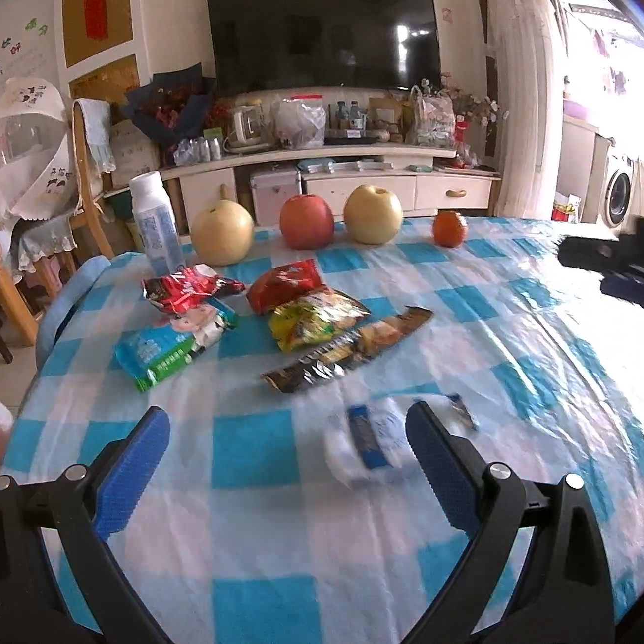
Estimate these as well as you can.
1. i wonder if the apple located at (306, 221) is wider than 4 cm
Yep.
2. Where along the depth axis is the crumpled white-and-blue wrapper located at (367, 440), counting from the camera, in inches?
Its depth is about 6.3 in.
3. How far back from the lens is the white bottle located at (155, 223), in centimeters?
Maybe 32.2 cm.
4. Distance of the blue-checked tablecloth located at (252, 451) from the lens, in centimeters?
That's 18.3 cm.
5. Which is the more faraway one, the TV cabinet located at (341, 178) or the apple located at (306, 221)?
The TV cabinet sits farther back.
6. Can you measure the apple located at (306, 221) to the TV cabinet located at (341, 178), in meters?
About 1.062 m apart.
